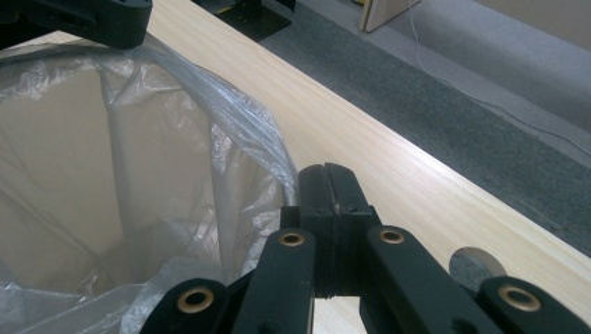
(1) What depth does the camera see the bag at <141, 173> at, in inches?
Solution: About 6.4 inches.
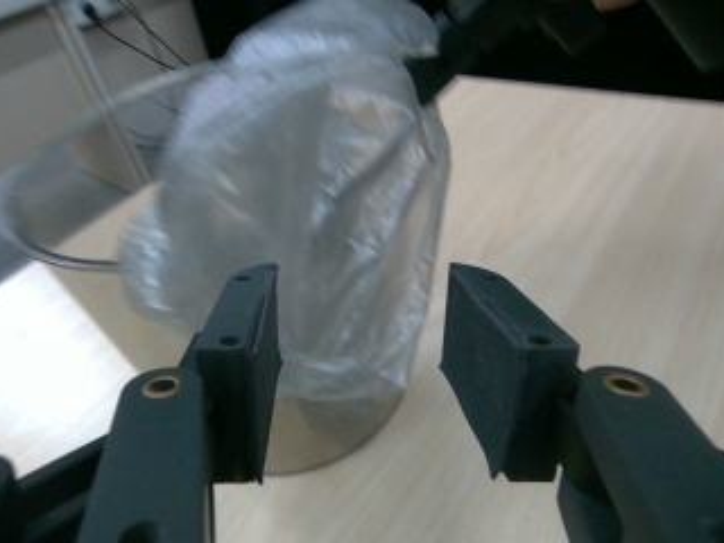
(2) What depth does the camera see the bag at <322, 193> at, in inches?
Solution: About 6.6 inches.
